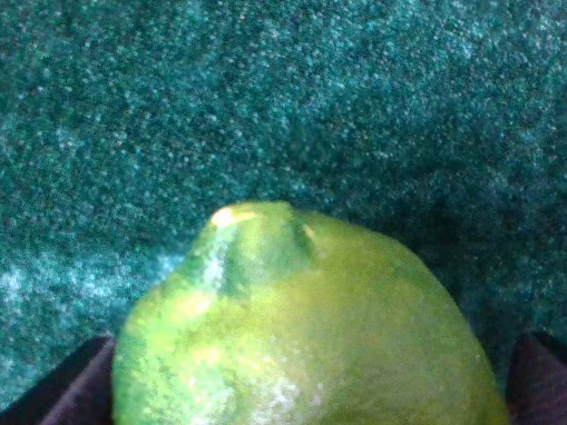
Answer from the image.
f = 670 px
Question: Find the depth of the surface at <498, 11>.
Answer: Roughly 13 cm

Question: Please report the distance between the lens and the surface at <261, 381>.
Answer: Roughly 9 cm

Question: In this picture, how far from the camera is the surface at <296, 188>?
Answer: Roughly 13 cm

Question: If I'm looking through this camera, how far away is the surface at <508, 158>?
Answer: Roughly 14 cm

